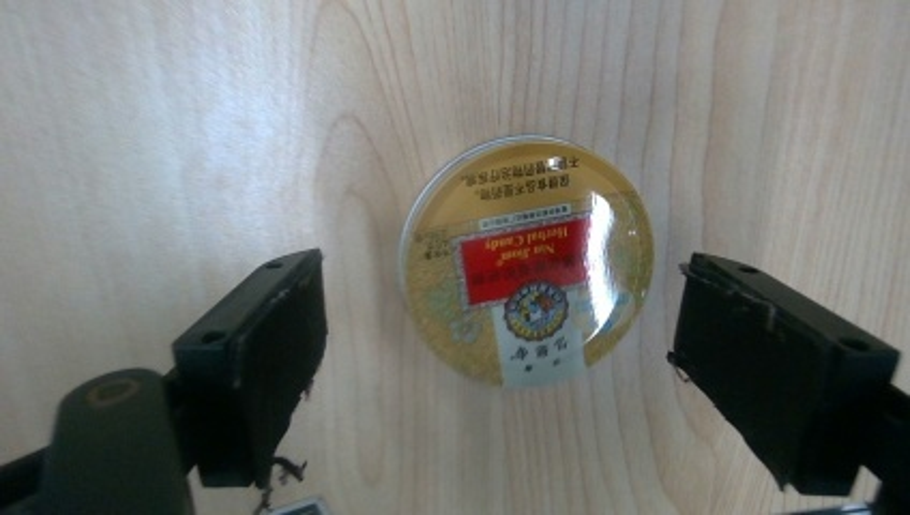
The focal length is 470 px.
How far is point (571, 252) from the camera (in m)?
0.13
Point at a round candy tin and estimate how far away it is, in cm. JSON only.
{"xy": [529, 241], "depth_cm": 12.3}
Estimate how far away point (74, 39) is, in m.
0.12
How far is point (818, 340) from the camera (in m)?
0.07
